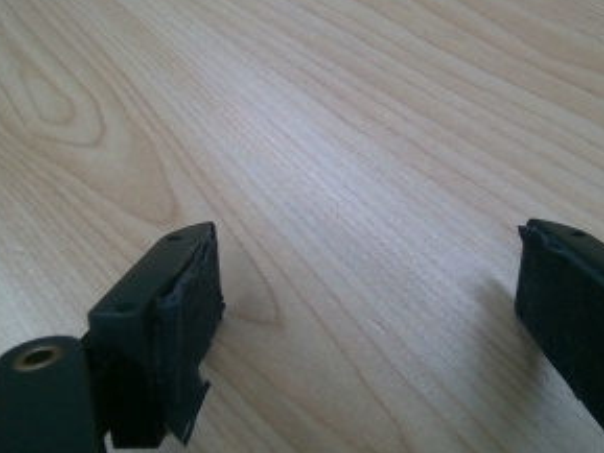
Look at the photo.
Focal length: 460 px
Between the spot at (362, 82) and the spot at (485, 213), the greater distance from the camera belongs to the spot at (362, 82).
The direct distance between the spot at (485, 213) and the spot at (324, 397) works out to 61 millimeters.
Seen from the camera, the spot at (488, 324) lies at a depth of 101 millimeters.
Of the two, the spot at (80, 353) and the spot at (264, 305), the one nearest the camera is the spot at (80, 353).
